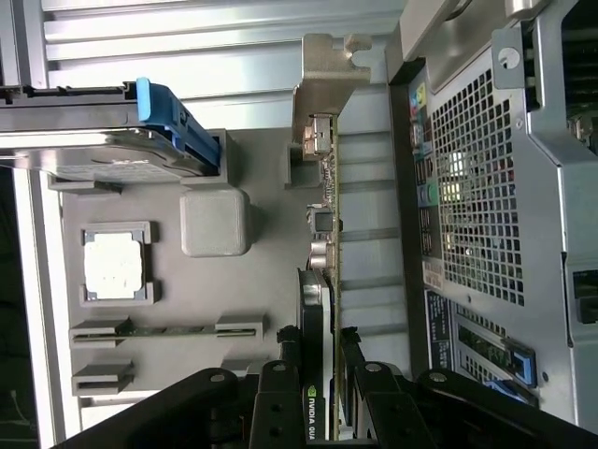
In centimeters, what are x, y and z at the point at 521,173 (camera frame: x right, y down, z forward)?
(9.5, -2.4, 15.5)

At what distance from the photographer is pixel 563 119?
0.487 feet

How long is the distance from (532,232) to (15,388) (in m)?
1.50

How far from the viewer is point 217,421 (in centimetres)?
9.6

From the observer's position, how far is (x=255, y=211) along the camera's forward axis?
0.972 ft

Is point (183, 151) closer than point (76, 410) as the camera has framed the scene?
Yes

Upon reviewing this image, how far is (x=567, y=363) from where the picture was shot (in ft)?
0.45

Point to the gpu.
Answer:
(328,201)

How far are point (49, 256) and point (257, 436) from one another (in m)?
0.30

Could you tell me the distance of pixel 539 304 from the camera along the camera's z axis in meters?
0.15

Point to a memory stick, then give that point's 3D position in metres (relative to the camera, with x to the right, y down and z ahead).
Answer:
(167, 328), at (-0.103, 0.079, 0.289)

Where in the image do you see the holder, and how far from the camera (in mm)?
(241, 324), 275 mm

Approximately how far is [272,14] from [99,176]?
188 millimetres

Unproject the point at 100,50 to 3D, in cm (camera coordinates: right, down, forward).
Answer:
(-16.3, -14.8, 30.0)

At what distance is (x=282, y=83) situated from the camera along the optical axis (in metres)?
0.30

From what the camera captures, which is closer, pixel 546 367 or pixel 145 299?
pixel 546 367

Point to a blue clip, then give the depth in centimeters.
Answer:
(161, 107), 14.2 centimeters

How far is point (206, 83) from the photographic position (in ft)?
0.98

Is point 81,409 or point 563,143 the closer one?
point 563,143

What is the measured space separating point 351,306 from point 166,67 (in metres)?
0.25

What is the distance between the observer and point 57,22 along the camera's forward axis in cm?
30.0

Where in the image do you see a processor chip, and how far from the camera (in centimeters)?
[114,265], 27.9 centimeters
